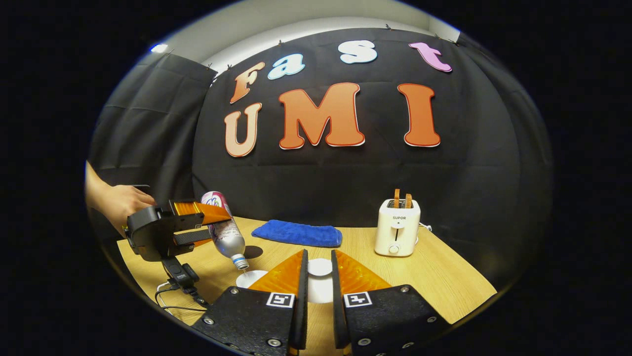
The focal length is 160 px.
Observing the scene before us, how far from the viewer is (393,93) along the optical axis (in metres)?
0.471

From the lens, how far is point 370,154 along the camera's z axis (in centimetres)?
55.5

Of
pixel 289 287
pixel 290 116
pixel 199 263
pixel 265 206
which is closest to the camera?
pixel 289 287

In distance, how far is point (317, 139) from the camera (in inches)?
24.44

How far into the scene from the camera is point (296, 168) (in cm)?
67.3

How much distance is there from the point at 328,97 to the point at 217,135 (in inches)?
29.83

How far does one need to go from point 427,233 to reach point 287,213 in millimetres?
621

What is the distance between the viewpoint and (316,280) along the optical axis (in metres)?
0.103

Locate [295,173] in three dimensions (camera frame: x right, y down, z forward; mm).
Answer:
(-96, -39, 678)

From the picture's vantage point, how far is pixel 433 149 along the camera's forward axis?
44.8 centimetres

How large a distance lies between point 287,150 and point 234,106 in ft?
1.876

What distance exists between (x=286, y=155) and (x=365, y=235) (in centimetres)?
50.3

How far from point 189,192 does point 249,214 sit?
59.8cm

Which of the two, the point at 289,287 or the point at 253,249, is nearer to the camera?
the point at 289,287

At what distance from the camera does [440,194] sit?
0.468 m

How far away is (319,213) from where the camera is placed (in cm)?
67.1

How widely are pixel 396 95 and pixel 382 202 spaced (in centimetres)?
48.5

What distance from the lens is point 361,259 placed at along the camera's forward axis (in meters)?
0.391

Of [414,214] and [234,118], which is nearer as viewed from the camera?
[414,214]

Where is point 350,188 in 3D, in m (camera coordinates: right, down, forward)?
(0.130, 0.030, 0.607)

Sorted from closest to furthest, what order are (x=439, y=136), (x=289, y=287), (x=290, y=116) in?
(x=289, y=287) < (x=439, y=136) < (x=290, y=116)

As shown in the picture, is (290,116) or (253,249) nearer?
(253,249)

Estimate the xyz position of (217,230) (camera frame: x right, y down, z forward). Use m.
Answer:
(-0.194, 0.105, 0.246)
